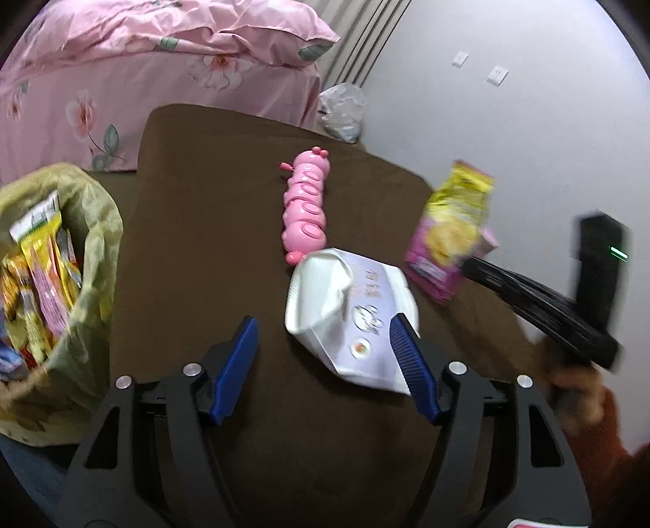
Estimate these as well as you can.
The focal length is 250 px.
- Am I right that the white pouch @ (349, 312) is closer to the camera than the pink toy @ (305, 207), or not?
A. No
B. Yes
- B
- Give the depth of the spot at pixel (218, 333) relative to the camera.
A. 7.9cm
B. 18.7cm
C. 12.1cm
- C
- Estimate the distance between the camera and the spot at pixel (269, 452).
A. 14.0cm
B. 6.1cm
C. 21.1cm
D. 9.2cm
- D
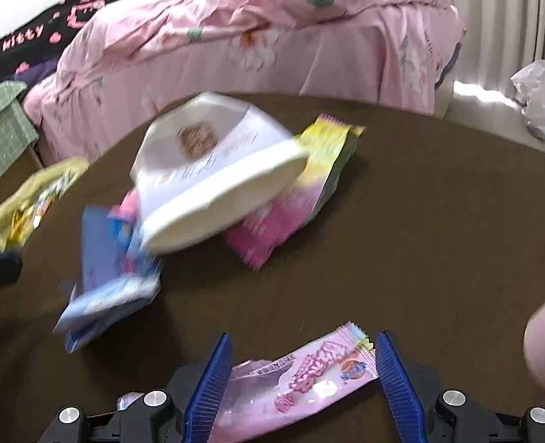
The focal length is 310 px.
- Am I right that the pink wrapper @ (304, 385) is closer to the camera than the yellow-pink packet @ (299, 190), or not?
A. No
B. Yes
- B
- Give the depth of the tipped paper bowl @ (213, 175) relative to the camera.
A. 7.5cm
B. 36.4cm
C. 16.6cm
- C
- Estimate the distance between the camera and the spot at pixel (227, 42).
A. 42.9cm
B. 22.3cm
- A
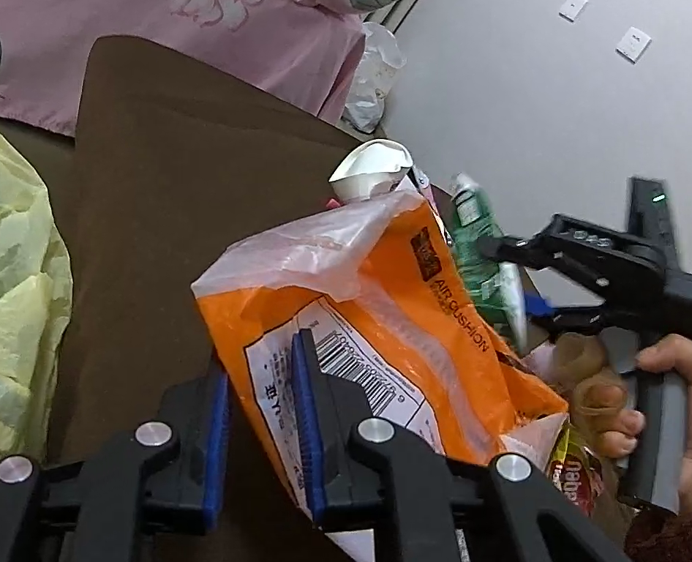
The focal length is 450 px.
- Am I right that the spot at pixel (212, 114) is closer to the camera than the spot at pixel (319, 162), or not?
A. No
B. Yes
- B
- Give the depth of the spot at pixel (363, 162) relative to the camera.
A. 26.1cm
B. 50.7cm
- A
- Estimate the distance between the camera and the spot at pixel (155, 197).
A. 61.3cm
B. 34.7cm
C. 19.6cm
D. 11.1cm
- C
